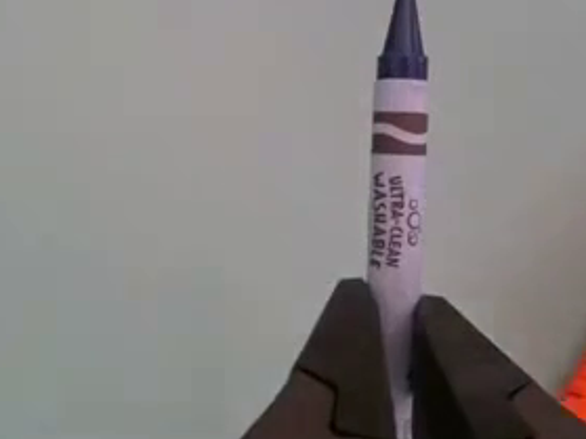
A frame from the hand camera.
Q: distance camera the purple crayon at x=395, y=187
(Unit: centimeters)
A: 9.9
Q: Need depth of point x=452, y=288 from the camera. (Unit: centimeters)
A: 24.9
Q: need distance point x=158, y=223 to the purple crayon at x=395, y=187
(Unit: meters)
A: 0.138
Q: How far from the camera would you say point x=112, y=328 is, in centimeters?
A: 21.6
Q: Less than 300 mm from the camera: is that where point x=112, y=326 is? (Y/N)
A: Y
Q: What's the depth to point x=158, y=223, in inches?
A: 8.8
